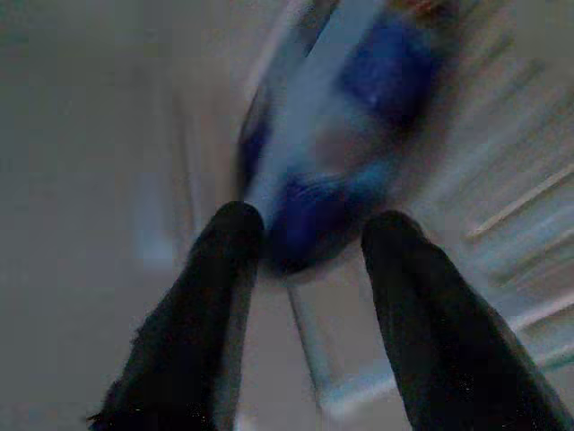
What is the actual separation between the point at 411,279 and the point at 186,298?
0.144 ft

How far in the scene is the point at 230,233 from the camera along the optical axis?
0.084m

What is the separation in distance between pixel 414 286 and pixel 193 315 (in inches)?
1.67

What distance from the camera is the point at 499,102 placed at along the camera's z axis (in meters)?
0.254

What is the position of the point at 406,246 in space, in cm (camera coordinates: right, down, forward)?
(2.7, 0.8, 8.2)

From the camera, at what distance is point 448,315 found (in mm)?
63

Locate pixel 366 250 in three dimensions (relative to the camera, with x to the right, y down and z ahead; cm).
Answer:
(2.2, 1.1, 10.2)

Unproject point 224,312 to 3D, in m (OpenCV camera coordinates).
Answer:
(-0.011, 0.018, 0.064)

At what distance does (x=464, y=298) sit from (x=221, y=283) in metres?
0.045

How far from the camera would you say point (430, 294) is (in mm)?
67

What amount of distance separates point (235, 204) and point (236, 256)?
0.080 ft

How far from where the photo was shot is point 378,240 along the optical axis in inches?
3.65

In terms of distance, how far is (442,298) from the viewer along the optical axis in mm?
65

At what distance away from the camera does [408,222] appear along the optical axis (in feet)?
0.310

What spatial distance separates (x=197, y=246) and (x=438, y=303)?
0.165 feet

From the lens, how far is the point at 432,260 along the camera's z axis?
0.074m

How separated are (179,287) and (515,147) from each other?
25.5 cm

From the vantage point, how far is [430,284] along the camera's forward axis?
0.224 ft
